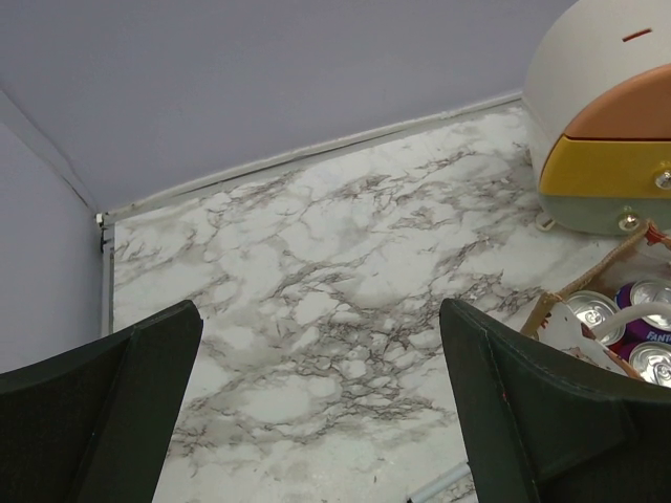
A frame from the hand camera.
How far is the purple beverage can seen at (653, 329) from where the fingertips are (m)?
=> 0.359
